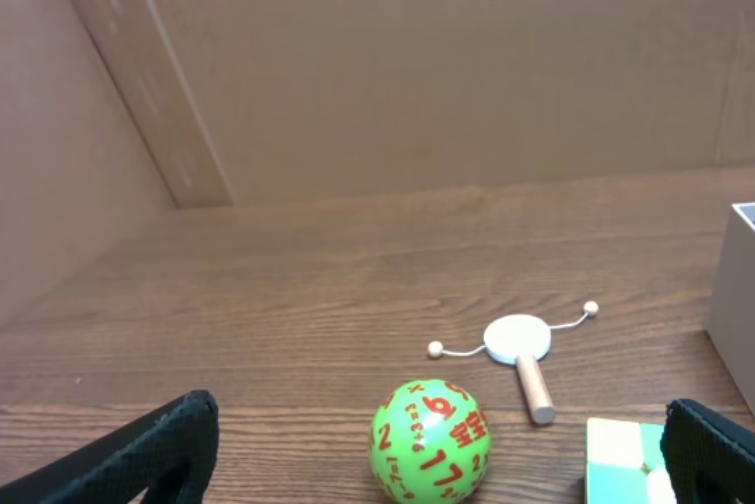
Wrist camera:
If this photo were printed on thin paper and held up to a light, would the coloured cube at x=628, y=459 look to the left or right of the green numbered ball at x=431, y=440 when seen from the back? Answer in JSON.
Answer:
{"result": "left"}
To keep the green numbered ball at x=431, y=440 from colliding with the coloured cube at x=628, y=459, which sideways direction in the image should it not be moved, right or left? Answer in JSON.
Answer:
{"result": "right"}
